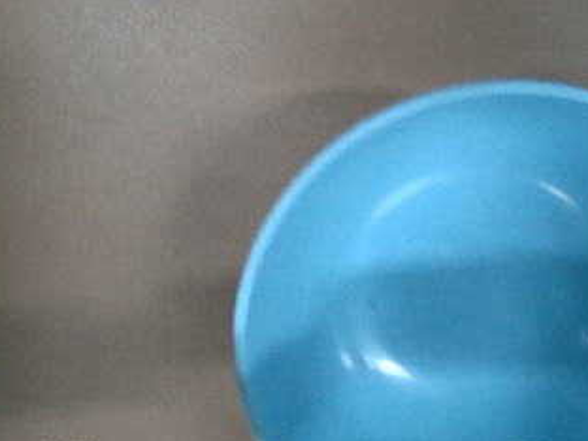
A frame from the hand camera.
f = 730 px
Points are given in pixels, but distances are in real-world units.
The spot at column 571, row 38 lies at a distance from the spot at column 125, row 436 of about 186 millimeters.
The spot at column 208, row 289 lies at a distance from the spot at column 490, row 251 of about 87 millimeters.
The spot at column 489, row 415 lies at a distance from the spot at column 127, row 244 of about 121 millimeters.
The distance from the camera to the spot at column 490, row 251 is 212 millimeters.
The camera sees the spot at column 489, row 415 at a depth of 215 millimeters.
